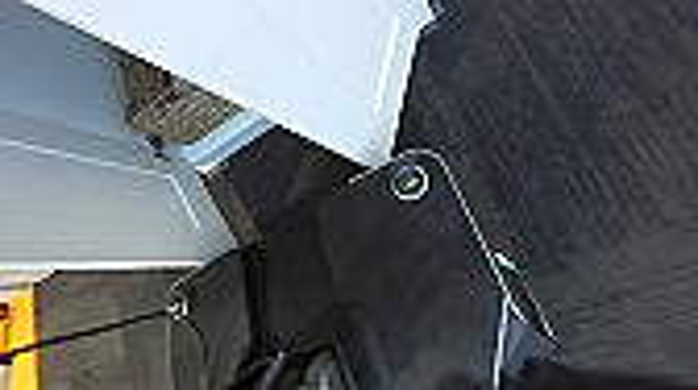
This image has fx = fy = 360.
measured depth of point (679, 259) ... 58.0 centimetres
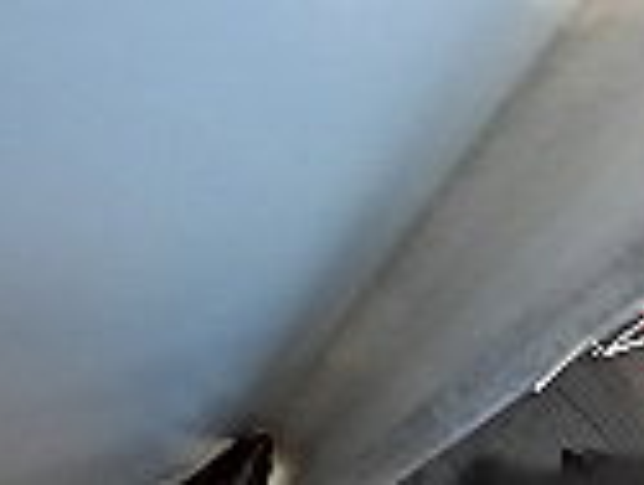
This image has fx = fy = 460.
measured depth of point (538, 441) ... 144.0 centimetres
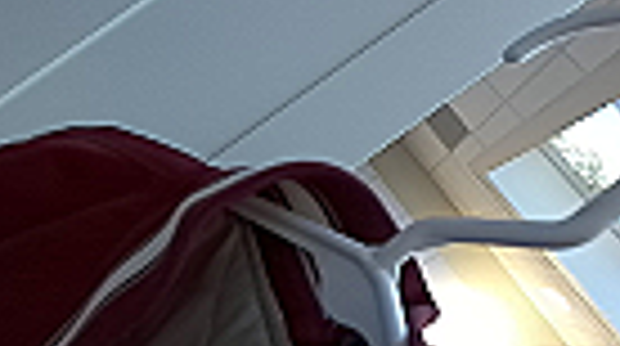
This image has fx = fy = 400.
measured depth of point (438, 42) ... 42.9 centimetres
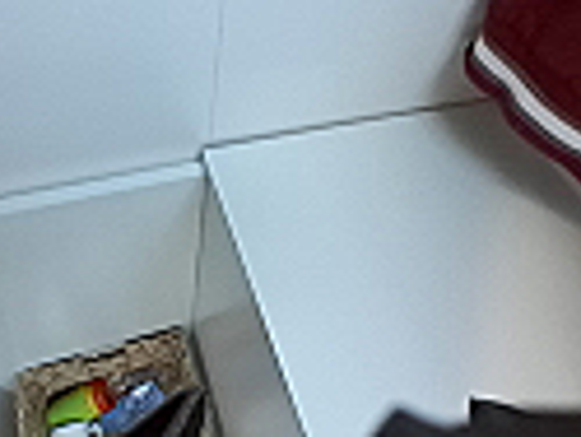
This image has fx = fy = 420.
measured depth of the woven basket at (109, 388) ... 85.5 centimetres
